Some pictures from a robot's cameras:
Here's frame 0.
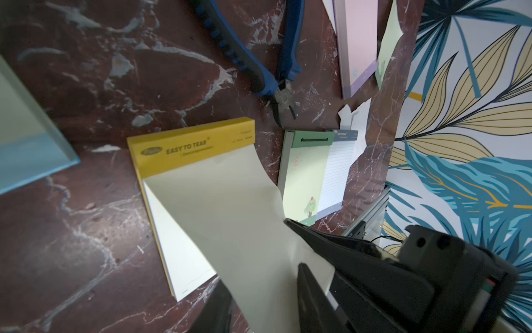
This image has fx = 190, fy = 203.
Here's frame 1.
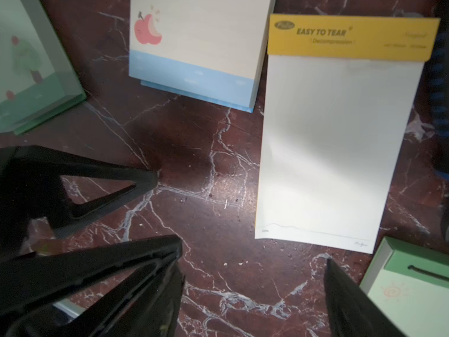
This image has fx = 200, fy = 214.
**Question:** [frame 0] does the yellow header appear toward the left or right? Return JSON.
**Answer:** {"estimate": "left"}

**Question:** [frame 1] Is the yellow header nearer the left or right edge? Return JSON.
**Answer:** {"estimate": "right"}

